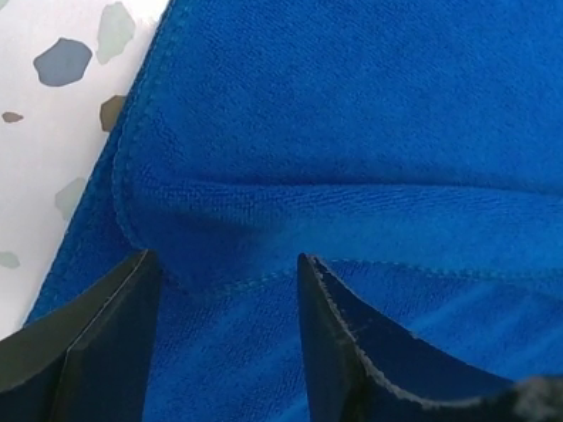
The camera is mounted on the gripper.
[INFO] the blue cloth at <422, 73> distance (gripper tips): 91 millimetres.
